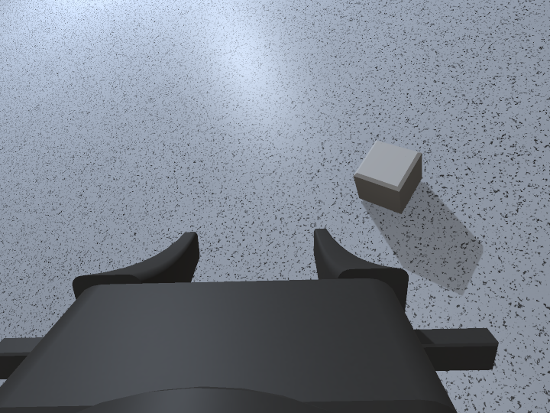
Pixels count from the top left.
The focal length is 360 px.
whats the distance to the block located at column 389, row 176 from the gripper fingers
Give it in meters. 0.069 meters.
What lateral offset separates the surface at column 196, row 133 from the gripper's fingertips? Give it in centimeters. Left by 5.0 centimeters.
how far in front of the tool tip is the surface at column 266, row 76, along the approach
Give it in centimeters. 15.8 centimeters.
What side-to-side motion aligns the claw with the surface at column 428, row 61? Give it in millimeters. Right by 101 millimeters.
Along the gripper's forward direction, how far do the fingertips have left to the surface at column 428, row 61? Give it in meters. 0.113 meters.
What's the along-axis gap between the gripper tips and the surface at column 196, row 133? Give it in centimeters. 13.5 centimeters.
